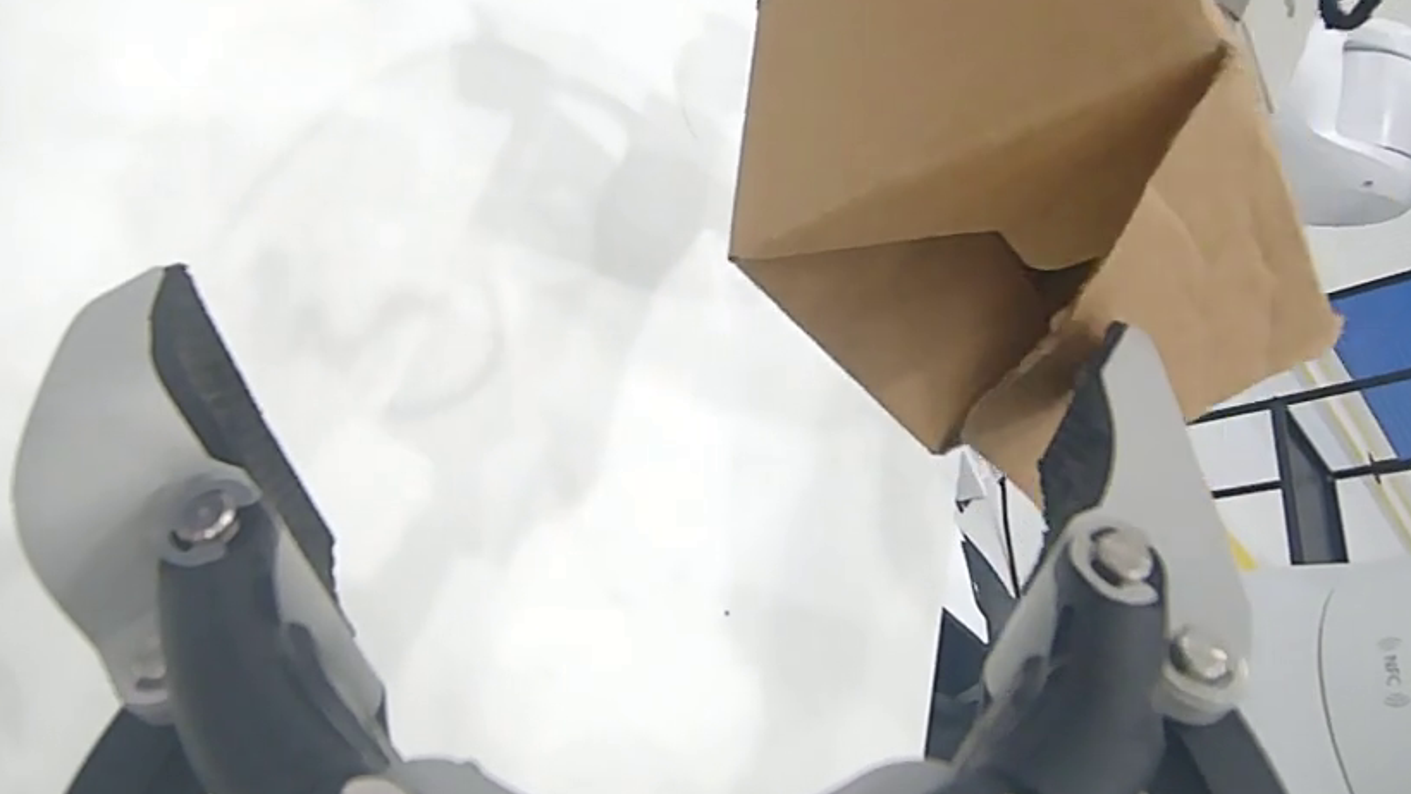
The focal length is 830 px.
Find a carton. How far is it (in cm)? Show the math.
Position in the image: (1010, 136)
Edge pixels: (735, 260), (1219, 12)
Span in pixels = sqrt((1219 - 735)^2 + (260 - 12)^2) = 544 px
Real span: about 8.1 cm
Depth = focal length * real span / span in pixels = 830 * 8.1 / 544 = 12.4 cm
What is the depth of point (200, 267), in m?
0.27
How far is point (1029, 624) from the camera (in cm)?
8.5
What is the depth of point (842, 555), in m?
0.45
